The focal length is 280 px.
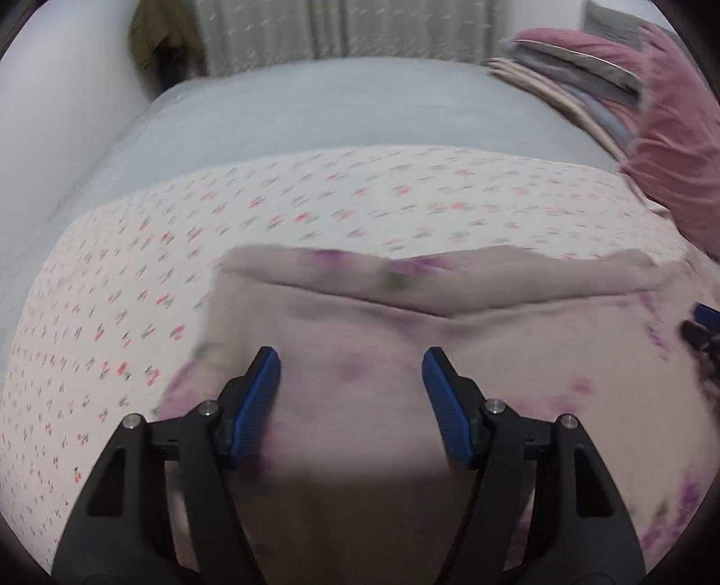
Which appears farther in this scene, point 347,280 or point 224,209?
point 224,209

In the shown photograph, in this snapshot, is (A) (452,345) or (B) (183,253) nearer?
(A) (452,345)

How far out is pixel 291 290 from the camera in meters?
0.16

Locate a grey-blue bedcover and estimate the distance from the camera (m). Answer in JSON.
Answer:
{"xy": [314, 107], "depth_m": 0.436}

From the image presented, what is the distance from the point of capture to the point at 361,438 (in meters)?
0.10

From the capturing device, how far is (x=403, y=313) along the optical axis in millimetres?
152

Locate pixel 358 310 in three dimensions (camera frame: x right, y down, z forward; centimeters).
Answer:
(0.6, 1.2, 15.0)

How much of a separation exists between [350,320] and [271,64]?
2.13 m

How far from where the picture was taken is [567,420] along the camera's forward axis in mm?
61

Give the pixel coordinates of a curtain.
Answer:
(351, 27)

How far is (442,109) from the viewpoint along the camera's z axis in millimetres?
417

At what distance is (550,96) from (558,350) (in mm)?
896

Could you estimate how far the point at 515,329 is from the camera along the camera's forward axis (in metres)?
0.14

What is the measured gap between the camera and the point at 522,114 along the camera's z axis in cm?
44.4

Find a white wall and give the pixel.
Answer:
(54, 112)

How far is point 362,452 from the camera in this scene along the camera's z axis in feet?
0.31

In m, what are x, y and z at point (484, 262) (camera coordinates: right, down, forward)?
(0.086, -0.016, 0.159)

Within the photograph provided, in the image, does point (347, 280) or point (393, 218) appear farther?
point (393, 218)

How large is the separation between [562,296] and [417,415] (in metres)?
0.14

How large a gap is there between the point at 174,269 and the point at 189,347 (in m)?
0.09

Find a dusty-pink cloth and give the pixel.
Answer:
[675, 149]
